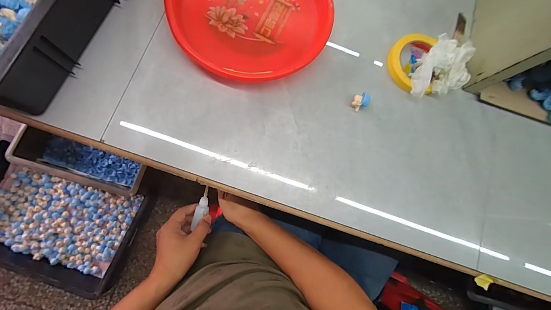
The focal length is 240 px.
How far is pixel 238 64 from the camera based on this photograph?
1.222 ft

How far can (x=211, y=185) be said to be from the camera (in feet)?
1.173

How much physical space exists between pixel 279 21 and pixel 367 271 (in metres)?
0.495

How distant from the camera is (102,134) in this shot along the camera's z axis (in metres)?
0.339

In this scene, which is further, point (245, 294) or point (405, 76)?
point (405, 76)

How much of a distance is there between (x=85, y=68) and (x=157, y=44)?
10.6cm

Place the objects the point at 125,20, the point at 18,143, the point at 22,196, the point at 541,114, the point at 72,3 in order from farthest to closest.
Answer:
1. the point at 22,196
2. the point at 18,143
3. the point at 541,114
4. the point at 125,20
5. the point at 72,3

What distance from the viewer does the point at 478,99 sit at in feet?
1.381

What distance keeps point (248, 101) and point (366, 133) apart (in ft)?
0.651

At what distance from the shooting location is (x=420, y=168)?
0.394 metres

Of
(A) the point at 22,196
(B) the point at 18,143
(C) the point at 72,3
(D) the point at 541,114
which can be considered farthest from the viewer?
(A) the point at 22,196

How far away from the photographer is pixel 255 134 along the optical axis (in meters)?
0.369

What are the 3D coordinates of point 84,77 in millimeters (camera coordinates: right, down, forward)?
(-278, -113, 348)

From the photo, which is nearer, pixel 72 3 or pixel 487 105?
pixel 72 3

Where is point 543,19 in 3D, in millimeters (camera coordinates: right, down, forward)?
(365, -184, 325)

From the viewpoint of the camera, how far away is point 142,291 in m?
0.365

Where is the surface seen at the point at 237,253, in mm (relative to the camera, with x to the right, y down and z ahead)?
(-69, 178, 431)

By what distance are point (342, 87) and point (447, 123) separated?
19.6cm

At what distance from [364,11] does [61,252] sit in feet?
4.068

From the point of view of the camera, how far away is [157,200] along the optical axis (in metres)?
1.004

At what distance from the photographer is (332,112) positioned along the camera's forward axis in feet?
1.281

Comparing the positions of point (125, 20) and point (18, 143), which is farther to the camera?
point (18, 143)

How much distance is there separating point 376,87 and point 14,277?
136.5 centimetres
